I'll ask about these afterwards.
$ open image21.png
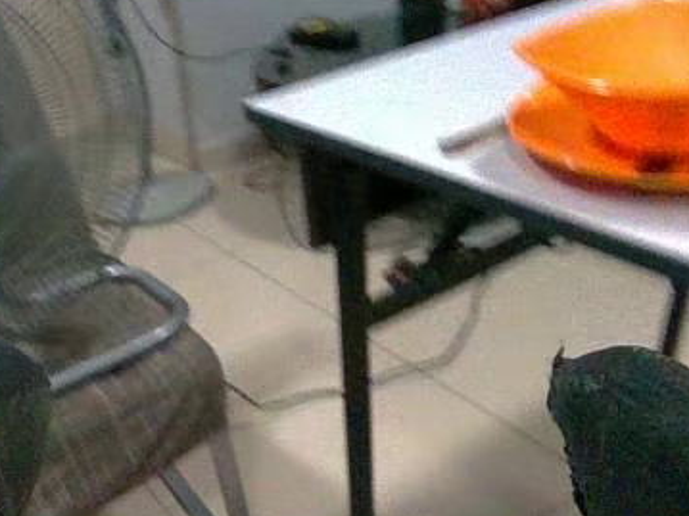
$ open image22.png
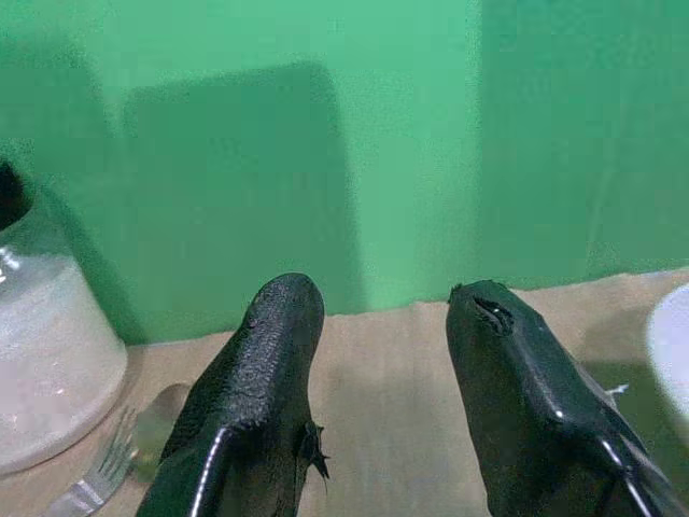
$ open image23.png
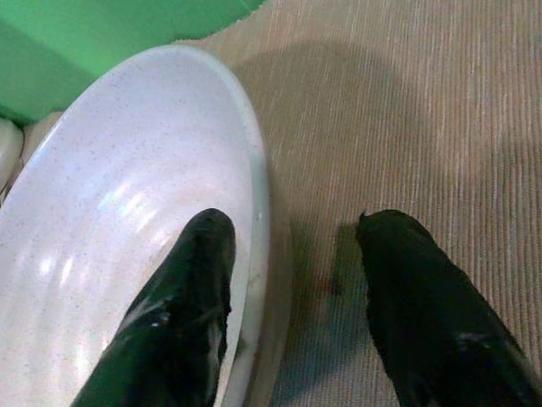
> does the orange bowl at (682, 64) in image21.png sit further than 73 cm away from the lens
no
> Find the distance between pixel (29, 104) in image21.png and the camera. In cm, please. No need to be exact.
70 cm
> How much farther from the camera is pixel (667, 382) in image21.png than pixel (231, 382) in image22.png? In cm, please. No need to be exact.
2 cm
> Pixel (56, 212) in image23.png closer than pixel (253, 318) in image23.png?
no
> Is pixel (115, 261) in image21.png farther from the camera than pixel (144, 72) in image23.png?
yes
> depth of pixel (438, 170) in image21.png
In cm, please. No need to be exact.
49 cm
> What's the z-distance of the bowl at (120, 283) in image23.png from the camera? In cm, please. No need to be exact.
18 cm
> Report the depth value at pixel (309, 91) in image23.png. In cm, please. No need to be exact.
15 cm
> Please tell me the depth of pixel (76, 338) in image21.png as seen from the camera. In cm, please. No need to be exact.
84 cm
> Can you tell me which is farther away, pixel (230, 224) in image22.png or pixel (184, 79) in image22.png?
pixel (230, 224) in image22.png
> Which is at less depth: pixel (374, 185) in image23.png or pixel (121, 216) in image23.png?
pixel (374, 185) in image23.png
